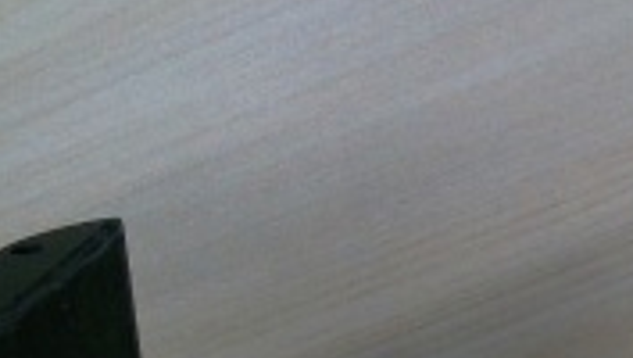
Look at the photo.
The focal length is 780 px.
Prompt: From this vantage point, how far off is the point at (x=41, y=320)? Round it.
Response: About 0.08 m

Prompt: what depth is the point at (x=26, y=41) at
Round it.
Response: About 0.16 m

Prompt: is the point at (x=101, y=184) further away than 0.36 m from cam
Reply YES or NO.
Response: NO

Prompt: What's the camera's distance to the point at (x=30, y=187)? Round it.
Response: About 0.15 m

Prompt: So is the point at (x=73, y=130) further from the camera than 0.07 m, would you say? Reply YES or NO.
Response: YES

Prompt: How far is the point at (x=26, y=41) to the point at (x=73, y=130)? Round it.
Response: About 0.02 m

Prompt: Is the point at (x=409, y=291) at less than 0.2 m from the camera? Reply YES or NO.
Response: YES

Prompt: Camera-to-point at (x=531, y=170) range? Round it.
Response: About 0.14 m

